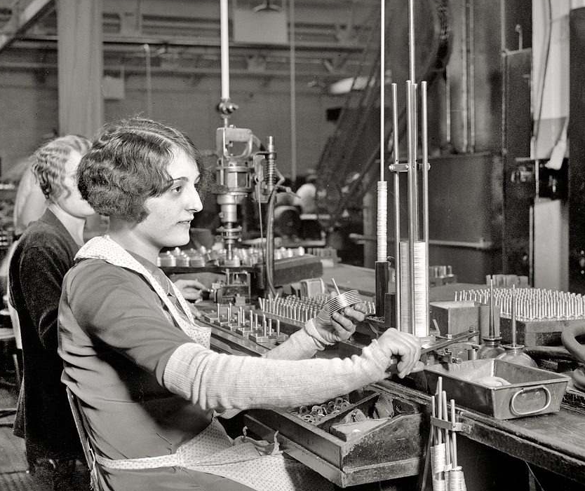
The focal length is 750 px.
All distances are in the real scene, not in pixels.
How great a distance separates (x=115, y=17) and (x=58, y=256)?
33.5 ft

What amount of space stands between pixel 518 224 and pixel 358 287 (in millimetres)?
1643

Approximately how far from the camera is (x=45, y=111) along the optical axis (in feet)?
48.6

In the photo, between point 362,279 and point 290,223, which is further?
point 290,223

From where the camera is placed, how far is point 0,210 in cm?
859

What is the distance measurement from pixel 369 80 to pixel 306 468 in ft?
14.9

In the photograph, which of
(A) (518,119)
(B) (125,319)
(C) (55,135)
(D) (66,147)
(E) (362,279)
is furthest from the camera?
(C) (55,135)

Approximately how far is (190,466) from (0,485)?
223 centimetres

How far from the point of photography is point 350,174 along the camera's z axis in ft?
20.3

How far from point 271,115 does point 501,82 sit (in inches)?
435

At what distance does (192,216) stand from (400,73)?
151 inches

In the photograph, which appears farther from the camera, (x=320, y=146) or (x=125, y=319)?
(x=320, y=146)

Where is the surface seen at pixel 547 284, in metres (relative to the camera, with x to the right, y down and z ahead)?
(1.39, 0.21, 4.06)

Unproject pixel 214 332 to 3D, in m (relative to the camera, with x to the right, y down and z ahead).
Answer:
(-0.25, 0.29, 2.46)

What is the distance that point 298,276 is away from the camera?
10.2 ft

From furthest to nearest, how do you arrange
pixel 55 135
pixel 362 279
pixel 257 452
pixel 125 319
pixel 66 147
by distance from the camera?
1. pixel 55 135
2. pixel 362 279
3. pixel 66 147
4. pixel 257 452
5. pixel 125 319

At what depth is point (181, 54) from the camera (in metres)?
13.4

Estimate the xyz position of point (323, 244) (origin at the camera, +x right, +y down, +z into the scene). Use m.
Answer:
(0.25, -0.01, 5.94)

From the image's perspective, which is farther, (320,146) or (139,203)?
(320,146)

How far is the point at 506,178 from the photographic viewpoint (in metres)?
4.17

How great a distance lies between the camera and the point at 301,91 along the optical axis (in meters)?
14.9

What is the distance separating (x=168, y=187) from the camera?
161cm

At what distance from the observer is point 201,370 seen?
1336mm
